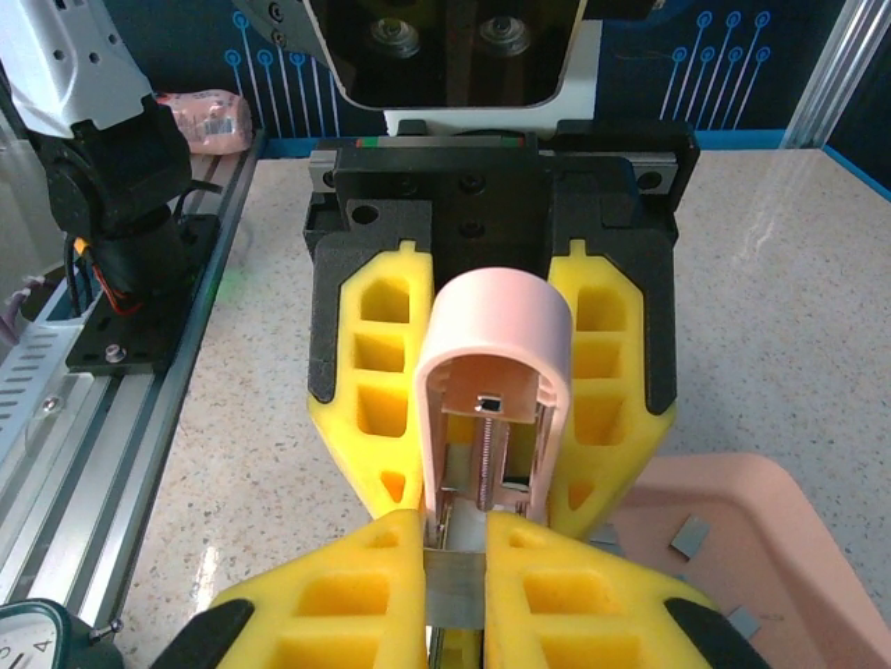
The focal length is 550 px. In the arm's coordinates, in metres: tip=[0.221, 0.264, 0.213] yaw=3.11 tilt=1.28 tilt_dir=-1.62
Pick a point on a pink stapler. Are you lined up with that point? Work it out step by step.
Pink stapler: at (494, 335)
Going straight down, the gripper lands at: (455, 547)
Offset right in the image ≈ 0.003 m
Offset up in the image ≈ 0.007 m
Image right, in the arm's axes = (cos(yaw), sin(yaw)) = (cos(3.11), sin(3.11)) = (-1.000, 0.032)
Image up, in the arm's axes = (-sin(yaw), cos(yaw)) = (-0.032, -1.000)
Move = offset right × image right + offset up × image up = 0.003 × (-1.000, 0.032) + 0.007 × (-0.032, -1.000) = (-0.003, -0.007) m
Goal = tip + move = (0.221, 0.264) + (-0.003, -0.007) = (0.218, 0.257) m
Length of the move = √((-0.003)² + (-0.007)²) = 0.008 m
Lined up (within 0.02 m)? 0.008 < 0.02, so yes
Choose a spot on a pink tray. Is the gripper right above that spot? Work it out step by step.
Pink tray: at (780, 530)
Going straight down, the gripper lands at: (455, 547)
Offset right in the image ≈ 0.190 m
Offset up in the image ≈ 0.101 m
Image right, in the arm's axes = (cos(yaw), sin(yaw)) = (cos(3.11), sin(3.11)) = (-1.000, 0.032)
Image up, in the arm's axes = (-sin(yaw), cos(yaw)) = (-0.032, -1.000)
Move = offset right × image right + offset up × image up = 0.190 × (-1.000, 0.032) + 0.101 × (-0.032, -1.000) = (-0.193, -0.095) m
Goal = tip + move = (0.221, 0.264) + (-0.193, -0.095) = (0.028, 0.169) m
Length of the move = √((-0.193)² + (-0.095)²) = 0.215 m
Lined up (within 0.02 m)? 0.215 ≥ 0.02, so no
